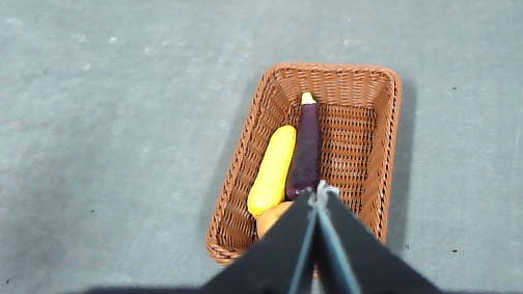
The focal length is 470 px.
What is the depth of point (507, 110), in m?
0.64
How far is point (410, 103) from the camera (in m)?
0.66
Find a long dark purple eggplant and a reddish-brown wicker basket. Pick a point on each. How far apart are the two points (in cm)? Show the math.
Long dark purple eggplant: pixel (305, 147), depth ≈ 57.7 cm
Reddish-brown wicker basket: pixel (382, 115), depth ≈ 60.9 cm
Difference across the image ≈ 10.6 cm
Depth difference = 60.9 - 57.7 = 3.2 cm
Distance = √(difference across the image² + depth difference²) = √(10.6² + 3.2²) = 11.1 cm
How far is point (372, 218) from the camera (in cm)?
50.9
